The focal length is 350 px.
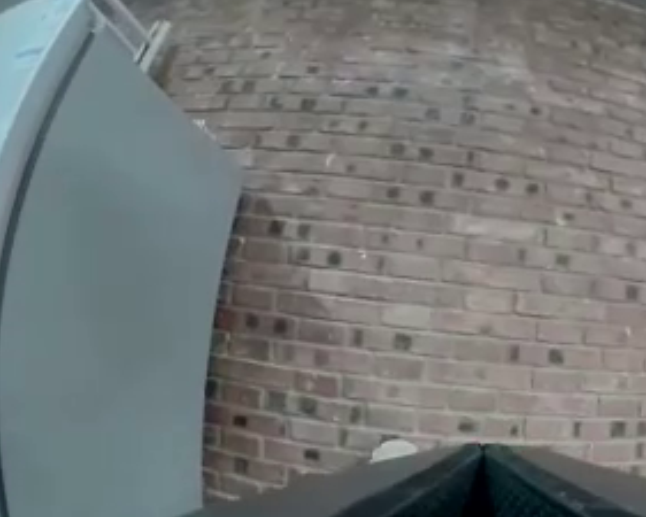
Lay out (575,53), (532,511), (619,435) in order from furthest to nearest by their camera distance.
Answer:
1. (575,53)
2. (619,435)
3. (532,511)

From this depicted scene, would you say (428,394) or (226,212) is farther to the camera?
(226,212)

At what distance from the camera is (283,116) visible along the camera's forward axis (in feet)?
3.129

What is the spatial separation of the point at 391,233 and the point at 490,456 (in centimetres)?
72.7

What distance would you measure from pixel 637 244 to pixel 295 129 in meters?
0.931

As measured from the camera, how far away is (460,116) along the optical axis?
0.807 m

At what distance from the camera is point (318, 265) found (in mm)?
833

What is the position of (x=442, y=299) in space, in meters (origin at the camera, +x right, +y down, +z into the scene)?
(0.255, 0.091, 0.728)

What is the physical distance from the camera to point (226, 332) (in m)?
0.874

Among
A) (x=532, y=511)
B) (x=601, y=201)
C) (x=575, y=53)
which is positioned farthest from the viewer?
(x=575, y=53)

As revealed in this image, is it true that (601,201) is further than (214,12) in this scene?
No

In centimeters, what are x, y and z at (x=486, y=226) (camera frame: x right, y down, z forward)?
(36.2, -7.9, 73.0)

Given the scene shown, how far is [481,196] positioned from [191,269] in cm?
64.1

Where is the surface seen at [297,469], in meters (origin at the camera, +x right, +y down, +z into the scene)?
(-0.088, 0.477, 0.758)

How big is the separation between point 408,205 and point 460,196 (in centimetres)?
12.7

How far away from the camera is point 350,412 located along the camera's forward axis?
2.443 ft

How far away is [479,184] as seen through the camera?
755mm

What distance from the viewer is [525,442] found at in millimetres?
606

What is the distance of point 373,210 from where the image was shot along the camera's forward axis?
820 mm

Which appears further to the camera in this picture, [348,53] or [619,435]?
[348,53]

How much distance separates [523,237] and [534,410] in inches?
15.88

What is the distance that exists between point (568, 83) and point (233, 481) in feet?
4.461

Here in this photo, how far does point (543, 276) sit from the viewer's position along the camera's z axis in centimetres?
66.5
